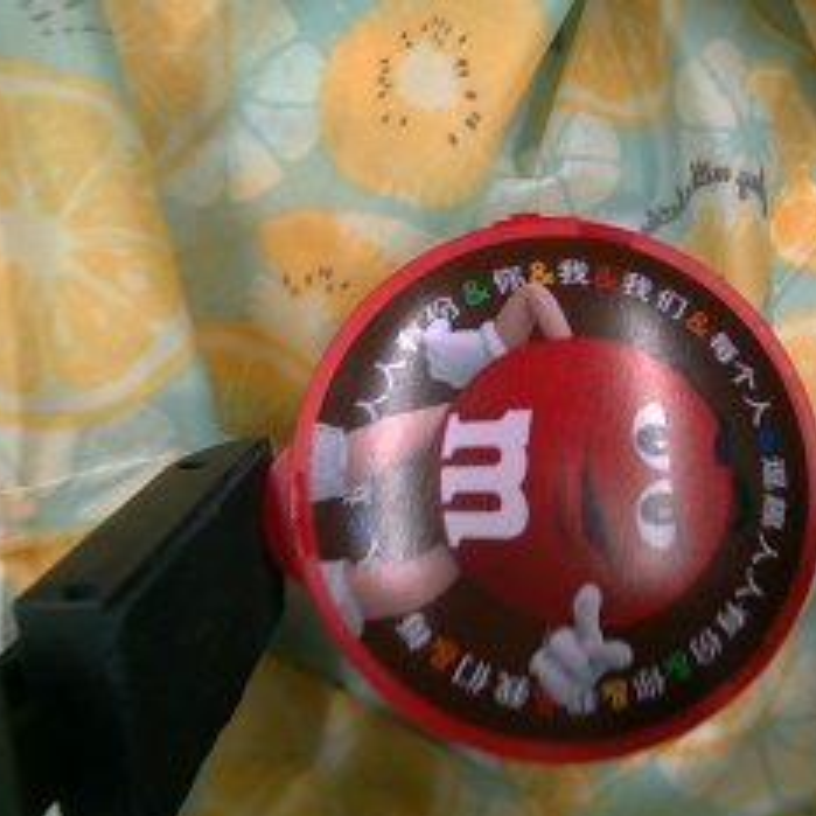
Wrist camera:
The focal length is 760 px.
Quick one: is the red lid @ (548, 495) under 1 inch wide? Reply YES or NO.
NO.

